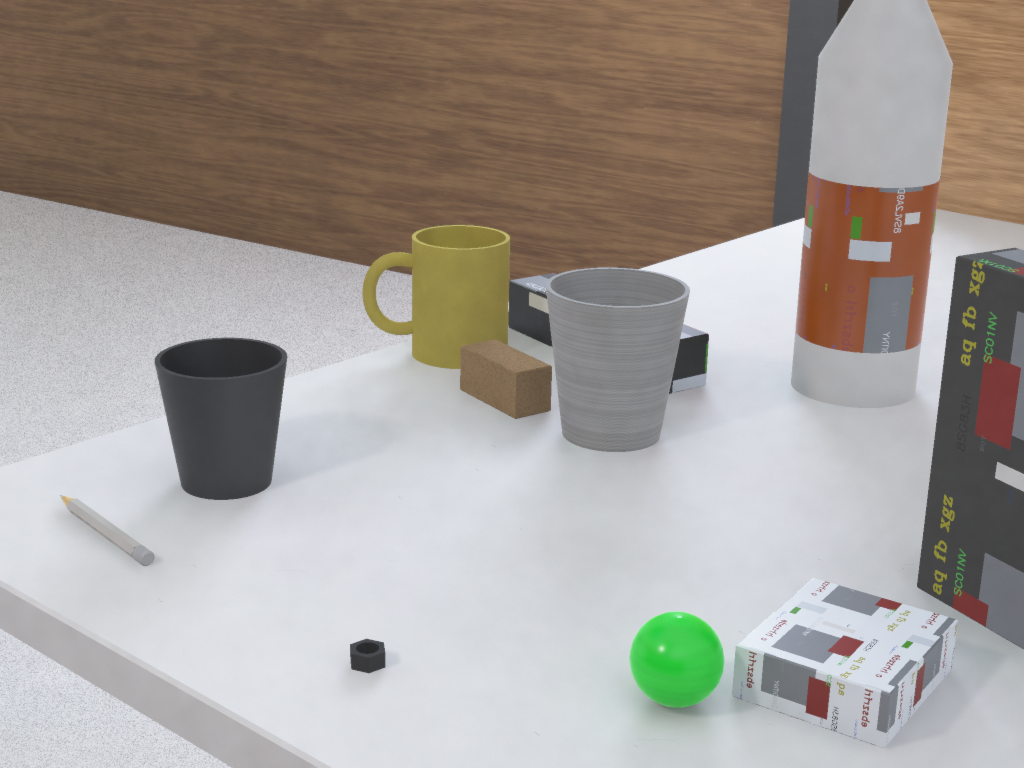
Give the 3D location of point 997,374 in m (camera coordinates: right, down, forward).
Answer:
(0.234, -0.005, 0.762)

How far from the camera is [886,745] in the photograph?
0.689 meters

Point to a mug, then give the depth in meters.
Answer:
[449,291], 1.134 meters

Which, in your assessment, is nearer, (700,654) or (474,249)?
(700,654)

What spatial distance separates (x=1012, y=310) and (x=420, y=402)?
45.4cm

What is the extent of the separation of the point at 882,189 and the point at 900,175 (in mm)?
15

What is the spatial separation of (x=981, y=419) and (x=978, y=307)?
5.6 centimetres

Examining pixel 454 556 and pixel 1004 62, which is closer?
pixel 454 556

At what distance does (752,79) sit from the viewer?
385.3 centimetres

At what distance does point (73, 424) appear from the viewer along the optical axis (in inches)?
134.79

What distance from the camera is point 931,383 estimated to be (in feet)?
3.760

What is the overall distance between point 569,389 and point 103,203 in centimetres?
450.4

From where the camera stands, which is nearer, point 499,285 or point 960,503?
point 960,503

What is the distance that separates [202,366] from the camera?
95.4 cm

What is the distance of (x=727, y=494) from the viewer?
0.947 metres

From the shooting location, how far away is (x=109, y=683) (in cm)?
76.9

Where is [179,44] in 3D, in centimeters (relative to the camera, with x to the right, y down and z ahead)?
(-102.3, -104.5, 486.2)

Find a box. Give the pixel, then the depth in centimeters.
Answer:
(845, 661), 70.5 centimeters

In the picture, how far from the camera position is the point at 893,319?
107.5 centimetres
